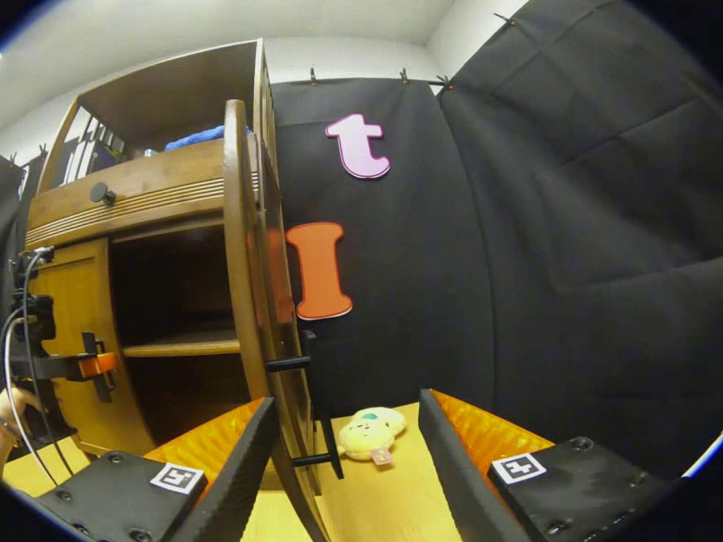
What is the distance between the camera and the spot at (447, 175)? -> Roughly 101.1 centimeters.
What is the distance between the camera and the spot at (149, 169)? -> Roughly 40.9 centimeters.
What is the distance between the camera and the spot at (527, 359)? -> Roughly 80.6 centimeters.
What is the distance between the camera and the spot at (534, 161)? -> Roughly 76.7 centimeters.
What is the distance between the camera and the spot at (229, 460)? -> Roughly 7.6 centimeters.
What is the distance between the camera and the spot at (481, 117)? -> Roughly 94.3 centimeters.
